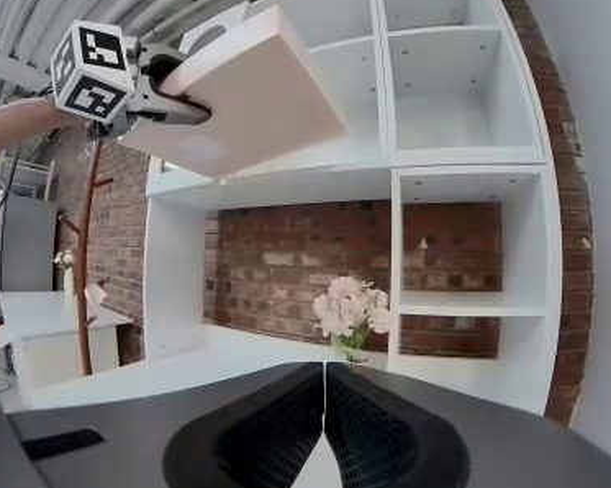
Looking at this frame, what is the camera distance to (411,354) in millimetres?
661

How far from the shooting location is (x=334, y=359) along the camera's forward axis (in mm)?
674

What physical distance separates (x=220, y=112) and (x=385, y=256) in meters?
0.58

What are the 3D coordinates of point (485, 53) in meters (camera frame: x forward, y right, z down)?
(0.406, 0.412, -0.449)

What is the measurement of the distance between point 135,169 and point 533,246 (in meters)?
1.77

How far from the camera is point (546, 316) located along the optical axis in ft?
0.98

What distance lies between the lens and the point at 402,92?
62.0cm

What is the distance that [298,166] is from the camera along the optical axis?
500mm

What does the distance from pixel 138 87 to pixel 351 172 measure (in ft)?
1.23

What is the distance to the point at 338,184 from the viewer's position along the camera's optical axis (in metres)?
0.55

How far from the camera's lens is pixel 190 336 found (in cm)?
83.8

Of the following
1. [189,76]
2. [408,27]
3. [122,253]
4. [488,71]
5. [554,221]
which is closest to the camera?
[189,76]

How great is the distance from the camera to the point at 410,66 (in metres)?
0.51

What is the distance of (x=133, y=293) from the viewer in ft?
3.97

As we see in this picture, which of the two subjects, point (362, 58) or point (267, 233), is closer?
point (362, 58)

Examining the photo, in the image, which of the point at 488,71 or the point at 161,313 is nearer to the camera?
the point at 488,71

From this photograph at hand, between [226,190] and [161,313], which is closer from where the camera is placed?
[226,190]

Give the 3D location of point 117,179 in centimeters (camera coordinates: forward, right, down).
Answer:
(138.4, -122.0, -41.2)

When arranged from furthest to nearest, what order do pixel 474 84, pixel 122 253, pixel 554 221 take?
pixel 122 253 → pixel 474 84 → pixel 554 221

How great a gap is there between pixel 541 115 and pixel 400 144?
0.38 meters

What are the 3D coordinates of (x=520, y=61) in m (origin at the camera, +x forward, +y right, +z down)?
(0.318, 0.415, -0.363)

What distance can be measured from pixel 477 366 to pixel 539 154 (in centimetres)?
52.1

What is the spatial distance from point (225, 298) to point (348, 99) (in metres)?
0.83
